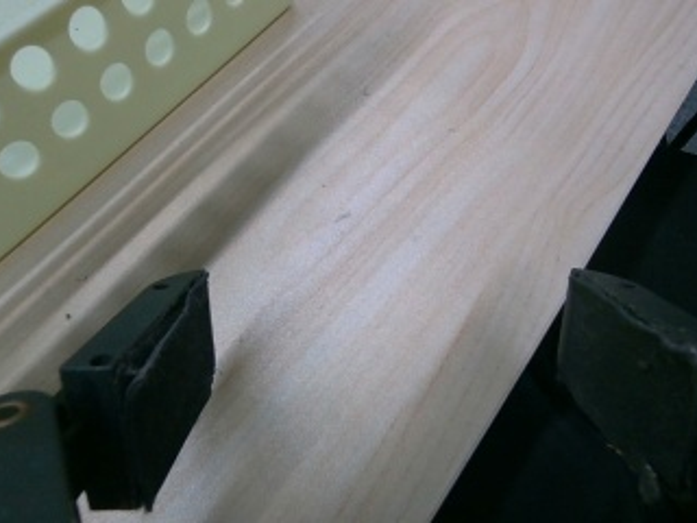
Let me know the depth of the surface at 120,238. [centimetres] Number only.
11.8
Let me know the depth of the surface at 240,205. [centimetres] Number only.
12.3
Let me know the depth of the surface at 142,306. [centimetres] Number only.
7.7
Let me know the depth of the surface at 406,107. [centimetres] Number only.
13.9
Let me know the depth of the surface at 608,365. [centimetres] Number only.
8.0
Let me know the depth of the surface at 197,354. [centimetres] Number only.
8.5
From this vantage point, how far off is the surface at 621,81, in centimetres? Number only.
14.7
